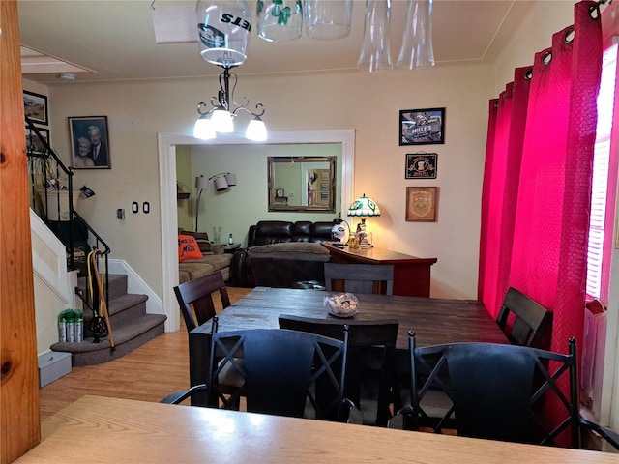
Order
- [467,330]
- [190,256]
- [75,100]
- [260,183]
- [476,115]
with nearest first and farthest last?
1. [467,330]
2. [476,115]
3. [75,100]
4. [190,256]
5. [260,183]

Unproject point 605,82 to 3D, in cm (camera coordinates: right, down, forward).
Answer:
(116, -59, 154)

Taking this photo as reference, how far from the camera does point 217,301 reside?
5.34 m

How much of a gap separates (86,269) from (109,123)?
1.55 m

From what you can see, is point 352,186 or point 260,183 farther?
point 260,183

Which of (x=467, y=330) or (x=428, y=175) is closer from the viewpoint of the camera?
(x=467, y=330)

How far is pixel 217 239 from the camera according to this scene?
25.5 ft

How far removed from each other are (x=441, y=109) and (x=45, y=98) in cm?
405

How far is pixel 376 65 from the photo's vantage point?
1.18 m

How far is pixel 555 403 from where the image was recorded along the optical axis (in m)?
1.56

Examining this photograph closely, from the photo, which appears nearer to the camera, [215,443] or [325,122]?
[215,443]

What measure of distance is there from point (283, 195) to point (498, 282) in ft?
17.9

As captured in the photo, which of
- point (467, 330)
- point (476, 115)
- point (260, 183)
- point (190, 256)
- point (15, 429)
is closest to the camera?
point (15, 429)

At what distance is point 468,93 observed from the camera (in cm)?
348

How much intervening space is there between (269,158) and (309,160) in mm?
769

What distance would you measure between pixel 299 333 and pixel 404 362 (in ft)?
2.06

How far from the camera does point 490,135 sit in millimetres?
3094

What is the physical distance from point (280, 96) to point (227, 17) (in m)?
2.57

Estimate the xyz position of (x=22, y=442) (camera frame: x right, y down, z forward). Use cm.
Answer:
(-62, 46, 85)

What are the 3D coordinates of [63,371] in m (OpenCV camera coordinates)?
(-1.98, 1.13, 3.16)

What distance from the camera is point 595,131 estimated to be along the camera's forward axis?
4.72 ft

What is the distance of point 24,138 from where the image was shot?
33.3 inches

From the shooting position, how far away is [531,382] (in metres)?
1.32
